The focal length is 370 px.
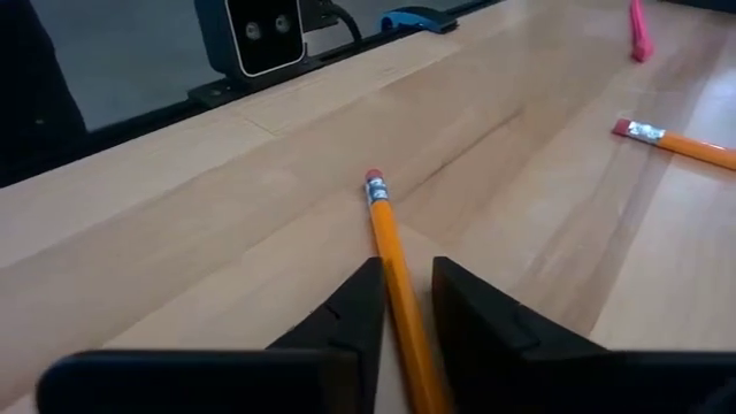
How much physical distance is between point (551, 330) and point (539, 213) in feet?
0.24

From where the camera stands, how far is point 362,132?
16.0cm

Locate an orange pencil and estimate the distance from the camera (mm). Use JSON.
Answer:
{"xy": [397, 270], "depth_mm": 103}

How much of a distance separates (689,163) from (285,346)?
17.7 cm

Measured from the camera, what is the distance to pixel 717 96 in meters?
0.20

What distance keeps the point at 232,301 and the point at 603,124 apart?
175 millimetres

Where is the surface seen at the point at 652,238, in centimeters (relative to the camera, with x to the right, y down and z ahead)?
(9.4, 1.0, 12.2)

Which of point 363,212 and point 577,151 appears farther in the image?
point 577,151

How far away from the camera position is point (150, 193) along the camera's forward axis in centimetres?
14.0

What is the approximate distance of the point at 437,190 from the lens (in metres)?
0.14

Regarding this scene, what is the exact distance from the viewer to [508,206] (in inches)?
5.19

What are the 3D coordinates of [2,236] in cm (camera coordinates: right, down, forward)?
(-12.1, 0.9, 12.2)

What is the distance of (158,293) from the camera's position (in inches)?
4.40

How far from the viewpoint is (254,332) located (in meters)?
0.10

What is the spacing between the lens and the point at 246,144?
159mm

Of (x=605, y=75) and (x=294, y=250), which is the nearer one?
(x=294, y=250)

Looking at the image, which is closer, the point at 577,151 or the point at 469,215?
the point at 469,215
